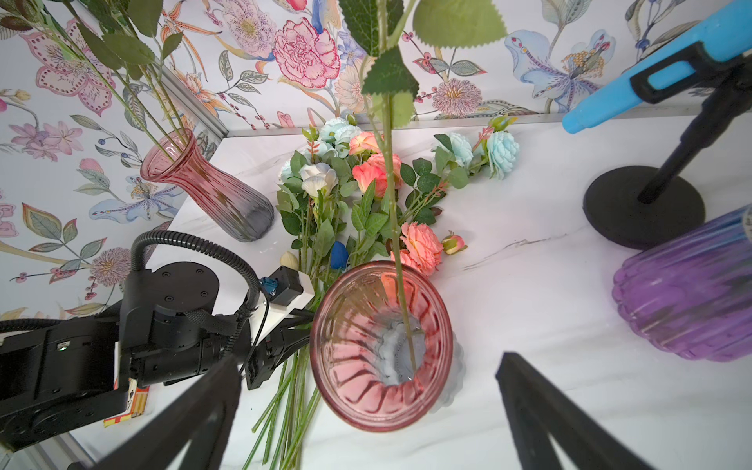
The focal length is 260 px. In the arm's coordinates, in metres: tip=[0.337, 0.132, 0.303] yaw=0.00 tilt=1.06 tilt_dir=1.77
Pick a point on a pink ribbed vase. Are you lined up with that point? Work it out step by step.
Pink ribbed vase: at (381, 407)
Going straight down, the gripper lands at: (415, 388)
Offset right in the picture ≈ -0.022 m
Offset up in the picture ≈ -0.010 m
Picture right, in the arm's axes = (cos(yaw), sin(yaw)) = (cos(0.00), sin(0.00)) = (1.000, 0.000)
Picture up, in the arm's axes = (-sin(yaw), cos(yaw)) = (0.000, 1.000)
Move = offset right · picture right + offset up · picture up = -0.022 · (1.000, 0.000) + (-0.010) · (0.000, 1.000) = (-0.022, -0.010) m
Goal = tip + move = (0.337, 0.132) + (-0.022, -0.010) = (0.315, 0.122) m
Length of the move = √((-0.022)² + (-0.010)²) = 0.024 m
Lined up (within 0.02 m)? 0.024 ≥ 0.02, so no
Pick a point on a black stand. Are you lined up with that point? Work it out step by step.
Black stand: at (643, 203)
Going straight down, the gripper lands at: (415, 388)
Offset right in the picture ≈ 0.273 m
Offset up in the picture ≈ 0.192 m
Picture right, in the arm's axes = (cos(yaw), sin(yaw)) = (cos(0.00), sin(0.00)) = (1.000, 0.000)
Picture up, in the arm's axes = (-sin(yaw), cos(yaw)) = (0.000, 1.000)
Move = offset right · picture right + offset up · picture up = 0.273 · (1.000, 0.000) + 0.192 · (0.000, 1.000) = (0.273, 0.192) m
Goal = tip + move = (0.337, 0.132) + (0.273, 0.192) = (0.610, 0.324) m
Length of the move = √(0.273² + 0.192²) = 0.334 m
Lined up (within 0.02 m)? 0.334 ≥ 0.02, so no
